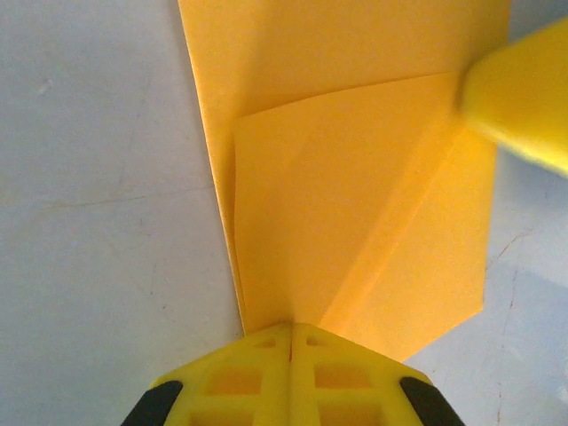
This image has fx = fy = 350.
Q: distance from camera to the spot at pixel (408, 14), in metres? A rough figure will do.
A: 0.08
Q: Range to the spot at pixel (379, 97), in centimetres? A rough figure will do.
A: 8
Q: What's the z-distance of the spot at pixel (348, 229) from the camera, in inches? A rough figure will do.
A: 4
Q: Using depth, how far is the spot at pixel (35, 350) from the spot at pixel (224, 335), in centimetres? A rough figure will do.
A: 4
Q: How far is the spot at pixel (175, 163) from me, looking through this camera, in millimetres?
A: 65
